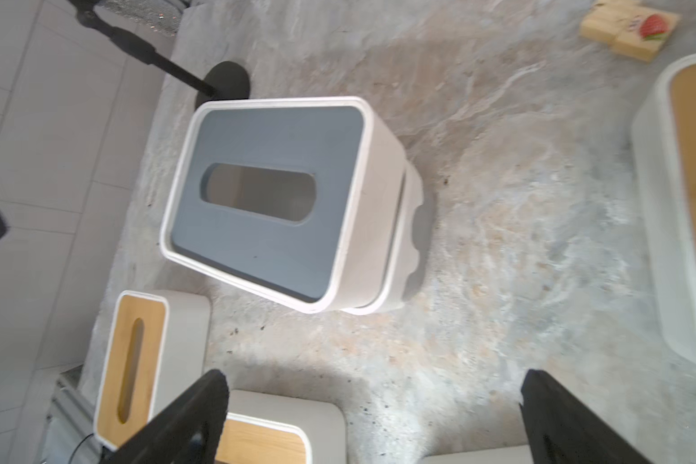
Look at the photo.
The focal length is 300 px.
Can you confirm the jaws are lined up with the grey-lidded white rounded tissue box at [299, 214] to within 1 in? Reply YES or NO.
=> NO.
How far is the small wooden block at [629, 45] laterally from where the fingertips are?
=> Right: 8.2 in.
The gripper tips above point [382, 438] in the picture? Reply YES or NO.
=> YES.
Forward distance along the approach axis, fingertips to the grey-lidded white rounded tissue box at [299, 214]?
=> 4.4 in.
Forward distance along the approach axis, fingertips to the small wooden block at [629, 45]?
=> 8.7 in.
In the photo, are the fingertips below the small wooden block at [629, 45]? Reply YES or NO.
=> YES.
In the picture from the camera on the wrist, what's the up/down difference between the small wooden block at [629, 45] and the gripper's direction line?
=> Up: 3.6 in.
